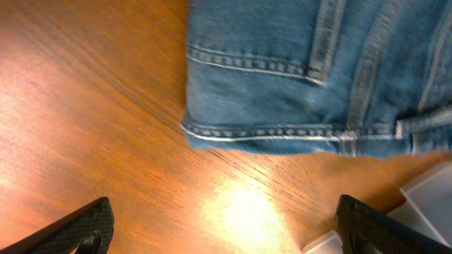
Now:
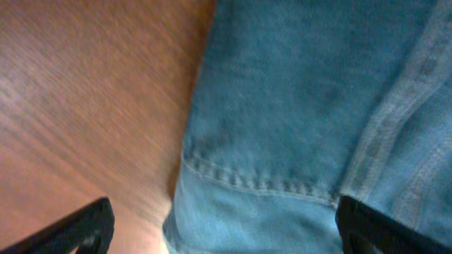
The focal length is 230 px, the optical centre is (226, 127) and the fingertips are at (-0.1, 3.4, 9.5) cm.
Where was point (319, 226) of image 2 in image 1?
[299, 101]
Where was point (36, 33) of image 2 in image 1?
out of view
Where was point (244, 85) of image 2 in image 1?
out of view
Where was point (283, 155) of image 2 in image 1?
[260, 37]
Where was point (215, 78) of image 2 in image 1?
out of view
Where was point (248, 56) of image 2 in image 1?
out of view
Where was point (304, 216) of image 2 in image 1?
[286, 92]
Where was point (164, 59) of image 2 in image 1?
out of view
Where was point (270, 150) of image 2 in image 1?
[249, 32]
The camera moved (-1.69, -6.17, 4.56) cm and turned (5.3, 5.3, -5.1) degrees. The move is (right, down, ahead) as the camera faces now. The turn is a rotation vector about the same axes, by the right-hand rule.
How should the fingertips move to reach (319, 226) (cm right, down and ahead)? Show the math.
Match in image 1: (299, 101)
Lens distortion: small
Corrected for the turn = (299, 101) rotated by (-5.3, -5.3, 5.1) degrees = (277, 128)
Disparity in y = 128 - 226 = -98 px
Pixels from centre = 128 - 127 = 1 px
Depth = (focal length · move down - pixels from centre · move ahead) / disparity = (230 · (-6.17) - 1 · 4.56) / (-98) = (-1419.1 - 4.56) / (-98) = -1423.66 / (-98) = 14.5 cm
Right of the camera = (x - centre x) · depth / focal length = (319 - 226) · 14.5 / 230 = 5.9 cm
Down from the camera = (y - centre y) · depth / focal length = (226 - 127) · 14.5 / 230 = 6.2 cm
From the fingertips = (right, down, depth) - fingertips = (5.9, 6.2, 14.5) - (-0.1, 3.4, 9.5) = (6.0, 2.8, 5.0) cm
Between the fingers? no
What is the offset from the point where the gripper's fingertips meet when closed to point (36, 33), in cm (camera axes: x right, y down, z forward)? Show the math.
Match in image 1: out of view, so can't triangulate
Depth ≈ 13.2 cm
Right of the camera ≈ -11.1 cm
Down from the camera ≈ -5.5 cm
From the fingertips = (right, down, depth) - fingertips = (-11.1, -5.5, 13.2) - (-0.1, 3.4, 9.5) = (-11.0, -8.9, 3.7) cm
Between the fingers? no
